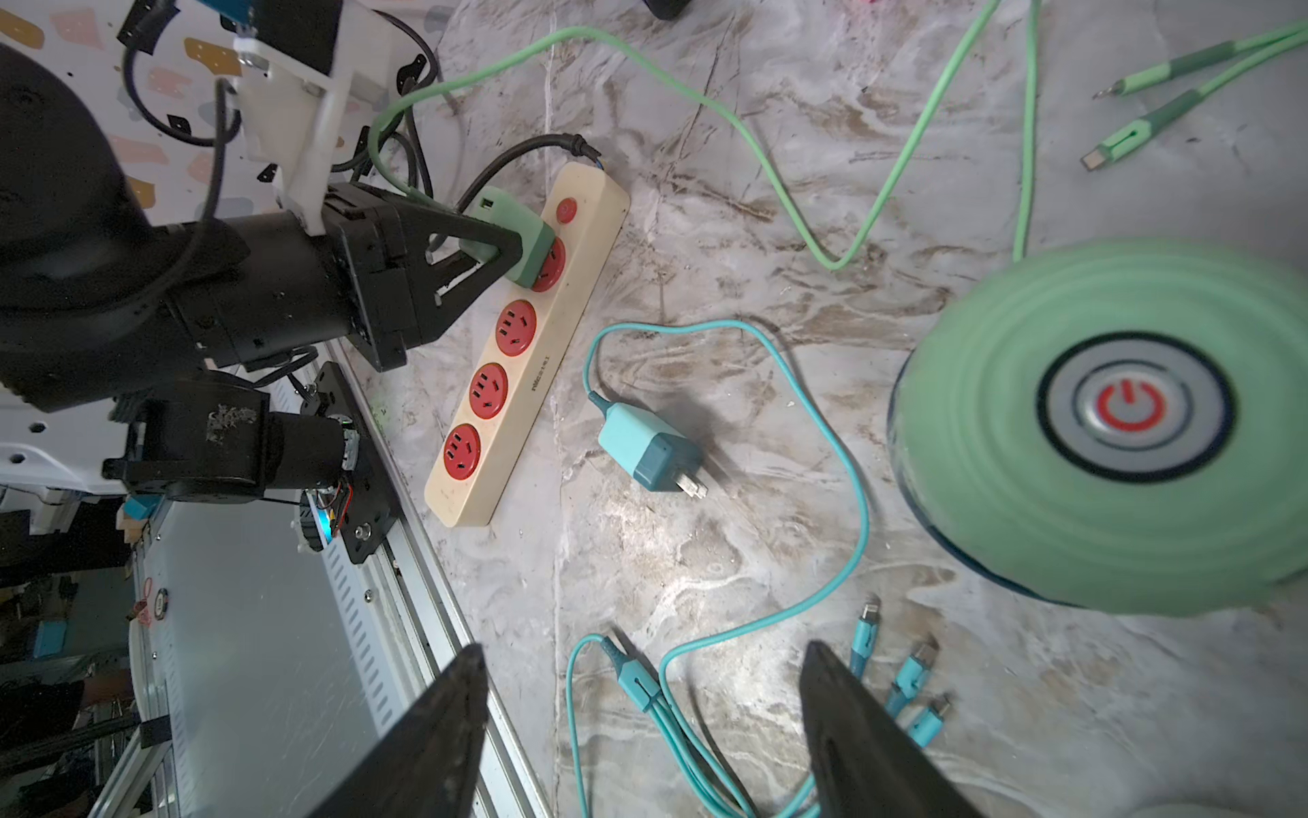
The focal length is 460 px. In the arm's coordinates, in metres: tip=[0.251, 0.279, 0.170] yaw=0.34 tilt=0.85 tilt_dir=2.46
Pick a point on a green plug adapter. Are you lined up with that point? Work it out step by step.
Green plug adapter: pixel (497, 208)
Spot straight below the gripper: (806, 584)
Error right in the image ≈ -0.160 m
Error up in the image ≈ 0.207 m
Image right, in the arm's axes = (cos(yaw), sin(yaw)) = (cos(0.34), sin(0.34)) = (0.943, 0.333)
Image up, in the arm's axes = (-sin(yaw), cos(yaw)) = (-0.333, 0.943)
Move = error right × image right + error up × image up = -0.160 × (0.943, 0.333) + 0.207 × (-0.333, 0.943) = (-0.220, 0.142) m
New position = tip + move = (0.251, 0.279) + (-0.220, 0.142) = (0.031, 0.421) m
Distance to move = √((-0.220)² + 0.142²) = 0.262 m
Lined up (within 0.02 m)? 0.262 ≥ 0.02, so no
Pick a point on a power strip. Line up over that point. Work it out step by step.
Power strip: pixel (588, 202)
Spot straight below the gripper: (806, 584)
Error right in the image ≈ -0.113 m
Error up in the image ≈ 0.214 m
Image right, in the arm's axes = (cos(yaw), sin(yaw)) = (cos(0.34), sin(0.34)) = (0.943, 0.333)
Image up, in the arm's axes = (-sin(yaw), cos(yaw)) = (-0.333, 0.943)
Move = error right × image right + error up × image up = -0.113 × (0.943, 0.333) + 0.214 × (-0.333, 0.943) = (-0.178, 0.164) m
New position = tip + move = (0.251, 0.279) + (-0.178, 0.164) = (0.073, 0.443) m
Distance to move = √((-0.178)² + 0.164²) = 0.242 m
Already lined up (within 0.02 m)? 0.242 ≥ 0.02, so no
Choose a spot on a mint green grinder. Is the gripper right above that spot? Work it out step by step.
Mint green grinder: pixel (1101, 399)
Spot straight below the gripper: (806, 584)
Error right in the image ≈ 0.087 m
Error up in the image ≈ 0.051 m
Image right, in the arm's axes = (cos(yaw), sin(yaw)) = (cos(0.34), sin(0.34)) = (0.943, 0.333)
Image up, in the arm's axes = (-sin(yaw), cos(yaw)) = (-0.333, 0.943)
Move = error right × image right + error up × image up = 0.087 × (0.943, 0.333) + 0.051 × (-0.333, 0.943) = (0.065, 0.077) m
New position = tip + move = (0.251, 0.279) + (0.065, 0.077) = (0.316, 0.356) m
Distance to move = √(0.065² + 0.077²) = 0.101 m
Lined up (within 0.02 m)? 0.101 ≥ 0.02, so no
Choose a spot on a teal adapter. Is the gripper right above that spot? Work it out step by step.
Teal adapter: pixel (651, 450)
Spot straight below the gripper: (806, 584)
Error right in the image ≈ -0.062 m
Error up in the image ≈ 0.060 m
Image right, in the arm's axes = (cos(yaw), sin(yaw)) = (cos(0.34), sin(0.34)) = (0.943, 0.333)
Image up, in the arm's axes = (-sin(yaw), cos(yaw)) = (-0.333, 0.943)
Move = error right × image right + error up × image up = -0.062 × (0.943, 0.333) + 0.060 × (-0.333, 0.943) = (-0.078, 0.036) m
New position = tip + move = (0.251, 0.279) + (-0.078, 0.036) = (0.173, 0.315) m
Distance to move = √((-0.078)² + 0.036²) = 0.086 m
Lined up (within 0.02 m)? 0.086 ≥ 0.02, so no
